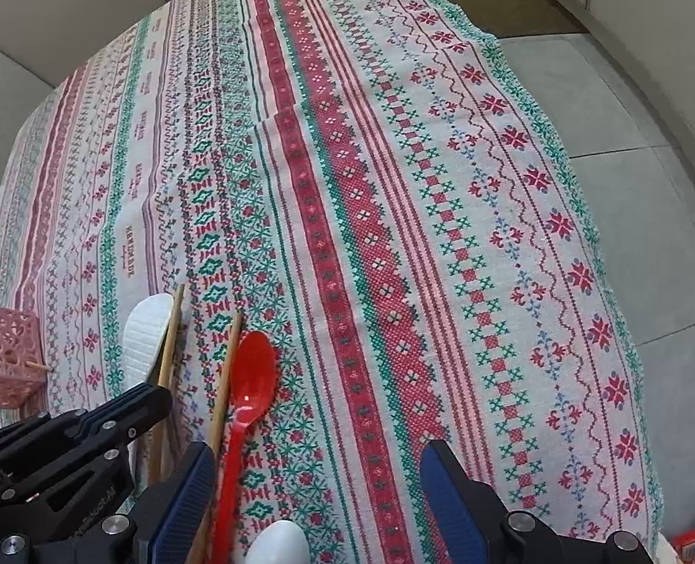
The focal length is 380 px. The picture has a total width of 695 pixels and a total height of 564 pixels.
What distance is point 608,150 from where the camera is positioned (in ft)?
1.663

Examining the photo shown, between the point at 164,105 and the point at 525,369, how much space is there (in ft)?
1.151

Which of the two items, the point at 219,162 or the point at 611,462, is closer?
the point at 611,462

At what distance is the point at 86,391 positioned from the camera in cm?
22.7

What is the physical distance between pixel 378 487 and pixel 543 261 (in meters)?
0.137

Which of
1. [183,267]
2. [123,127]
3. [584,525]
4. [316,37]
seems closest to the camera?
[584,525]

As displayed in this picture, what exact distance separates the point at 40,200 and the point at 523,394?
1.592 ft

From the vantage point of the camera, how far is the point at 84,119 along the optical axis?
0.352 meters

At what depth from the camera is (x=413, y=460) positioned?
165 mm

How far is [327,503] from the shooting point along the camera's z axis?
168mm

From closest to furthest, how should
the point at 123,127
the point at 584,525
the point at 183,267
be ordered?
the point at 584,525, the point at 183,267, the point at 123,127

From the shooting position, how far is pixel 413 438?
0.168 meters

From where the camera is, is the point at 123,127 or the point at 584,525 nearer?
the point at 584,525

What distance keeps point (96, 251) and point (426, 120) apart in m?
0.258

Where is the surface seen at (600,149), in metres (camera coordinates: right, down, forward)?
(0.416, -0.239, 0.511)

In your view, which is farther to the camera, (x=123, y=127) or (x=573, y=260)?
(x=123, y=127)

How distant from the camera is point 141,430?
0.162 meters

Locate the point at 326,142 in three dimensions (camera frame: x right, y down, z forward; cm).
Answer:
(-1.2, -8.7, 22.7)

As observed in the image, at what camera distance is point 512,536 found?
0.215ft

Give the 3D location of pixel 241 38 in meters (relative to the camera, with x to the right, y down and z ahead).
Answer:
(-0.092, -0.237, 0.302)

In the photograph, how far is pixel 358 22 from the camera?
265 mm

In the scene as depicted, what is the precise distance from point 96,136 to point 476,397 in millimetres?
423

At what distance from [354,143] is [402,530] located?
0.213 meters
